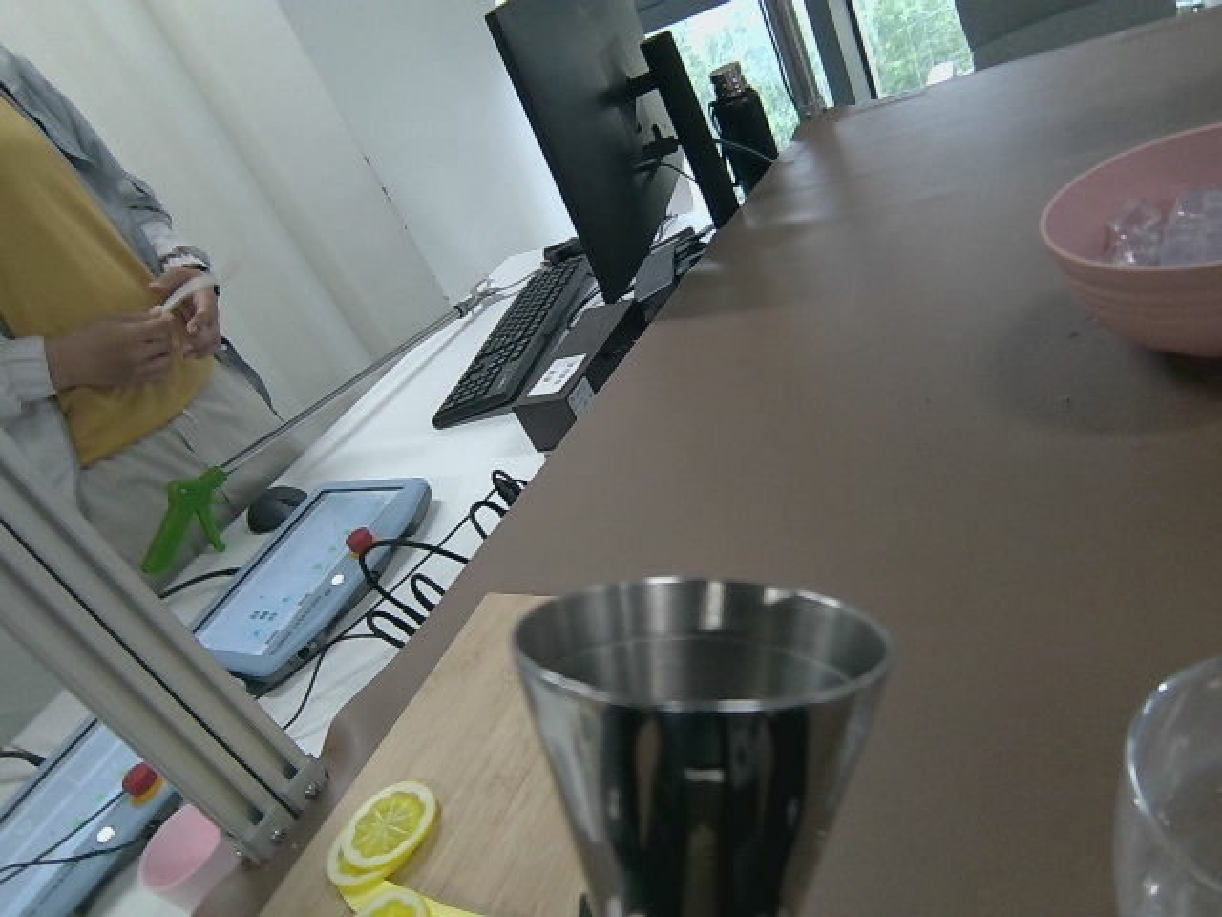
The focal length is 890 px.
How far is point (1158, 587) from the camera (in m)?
0.448
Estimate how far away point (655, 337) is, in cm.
94.5
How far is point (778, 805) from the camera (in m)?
0.176
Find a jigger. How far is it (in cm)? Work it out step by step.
Position in the image: (695, 744)
Endpoints: (541, 746), (860, 746)
Span in pixels = 860 - 541 = 319 px
Real span ~ 6.6 cm
Distance = focal length * real span / span in pixels = 890 * 6.6 / 319 = 18.4 cm
